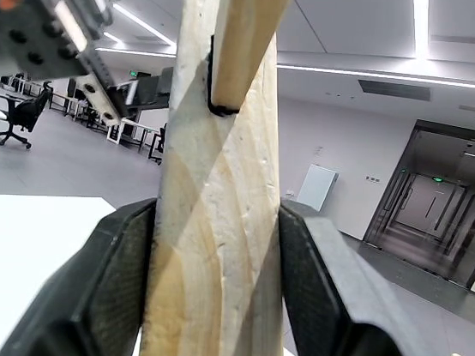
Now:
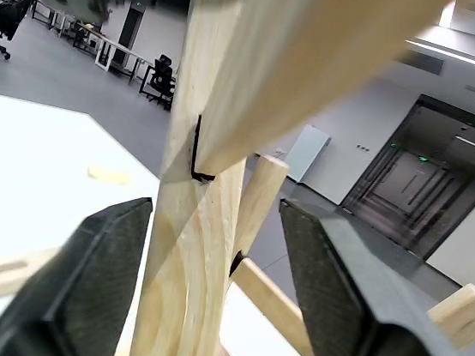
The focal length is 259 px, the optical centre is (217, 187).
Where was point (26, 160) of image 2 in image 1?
[49, 255]
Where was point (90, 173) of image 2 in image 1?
hidden
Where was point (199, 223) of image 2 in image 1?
moved
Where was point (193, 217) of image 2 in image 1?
moved
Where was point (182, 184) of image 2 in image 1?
moved
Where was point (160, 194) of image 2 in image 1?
on the gripper
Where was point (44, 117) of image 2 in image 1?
[63, 208]
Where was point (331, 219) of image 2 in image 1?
on the gripper
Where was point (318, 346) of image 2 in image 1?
on the gripper
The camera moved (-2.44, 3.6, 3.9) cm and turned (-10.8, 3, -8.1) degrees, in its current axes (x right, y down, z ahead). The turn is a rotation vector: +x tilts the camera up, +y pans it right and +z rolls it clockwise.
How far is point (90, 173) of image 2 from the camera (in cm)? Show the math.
In image 1: hidden, so can't triangulate
Depth: about 52.9 cm
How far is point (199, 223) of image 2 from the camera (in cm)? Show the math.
In image 1: it moved, so can't triangulate
Depth: about 9.7 cm
